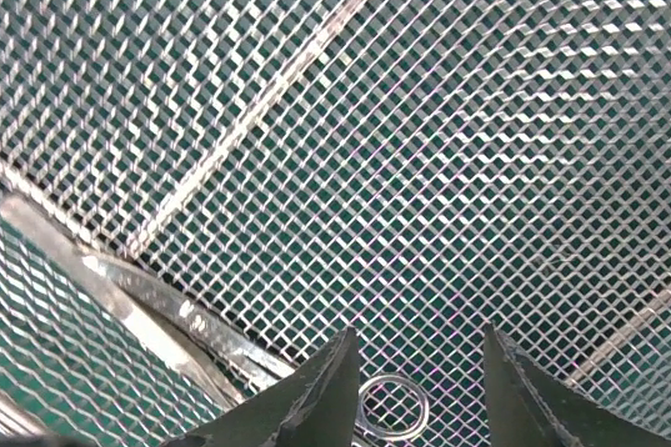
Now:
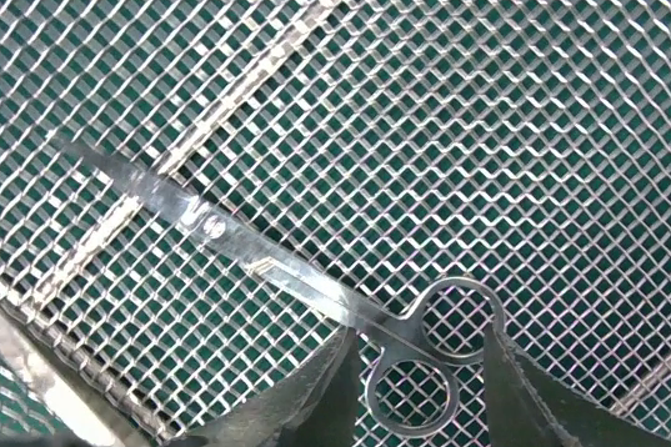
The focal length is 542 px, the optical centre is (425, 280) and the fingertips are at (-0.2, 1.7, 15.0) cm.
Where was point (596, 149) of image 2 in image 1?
[600, 114]
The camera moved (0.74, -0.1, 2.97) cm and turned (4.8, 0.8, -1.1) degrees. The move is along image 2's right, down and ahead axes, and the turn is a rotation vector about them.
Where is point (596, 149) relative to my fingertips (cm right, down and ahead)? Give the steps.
Same point in image 1: (600, 114)
Lens distortion: small
Corrected for the turn = (600, 114) rotated by (-4.8, -0.8, 1.1) degrees = (591, 166)
Shift in y = 166 - 149 = 17 px
Pixels from centre = 166 - 280 = -114 px
Depth = (focal length · move down - pixels from centre · move ahead) / shift = (542 · (-0.1) - (-114) · 2.97) / 17 = (-54.2 - (-338.58)) / 17 = 284.38 / 17 = 16.7 cm
Right of the camera = (x - centre x) · depth / focal length = (596 - 425) · 16.7 / 542 = 5.3 cm
Down from the camera = (y - centre y) · depth / focal length = (149 - 280) · 16.7 / 542 = -4.0 cm
Offset = (right, down, depth) - fingertips = (5.3, -4.0, 16.7) - (-0.2, 1.7, 15.0) = (5.5, -5.7, 1.7) cm
Between the fingers? no
